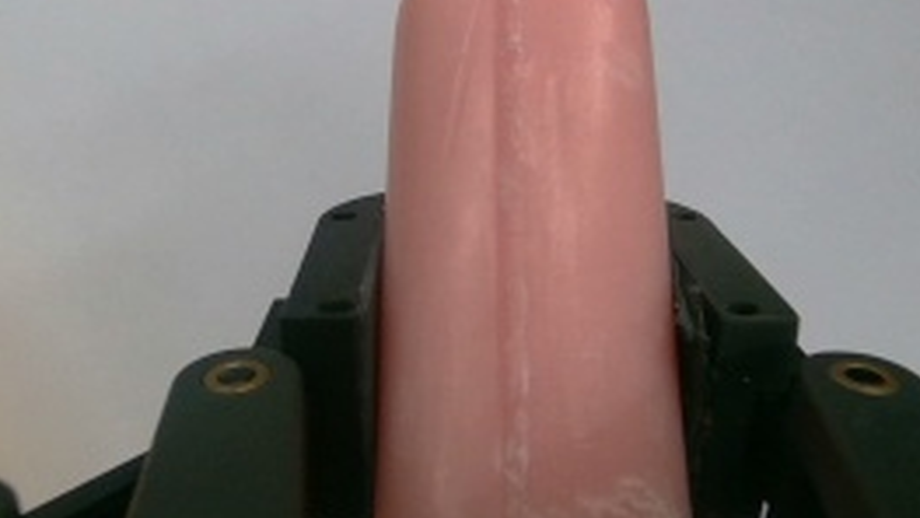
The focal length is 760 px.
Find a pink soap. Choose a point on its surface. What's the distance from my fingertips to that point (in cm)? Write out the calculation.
Where the fingertips would meet: pixel (492, 244), depth ≈ 10.8 cm
Pink soap: pixel (533, 495), depth ≈ 7.5 cm
Forward = object depth - fingertip depth = 7.5 - 10.8 = -3.3 cm
Right of the fingertips ≈ 0.3 cm
Down from the fingertips ≈ 2.6 cm
Distance = √(forward² + right² + down²) = √((-3.3)² + 0.3² + 2.6²) = 4.2 cm
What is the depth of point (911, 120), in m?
0.29
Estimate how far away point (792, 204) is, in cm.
26.6
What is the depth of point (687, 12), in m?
0.30
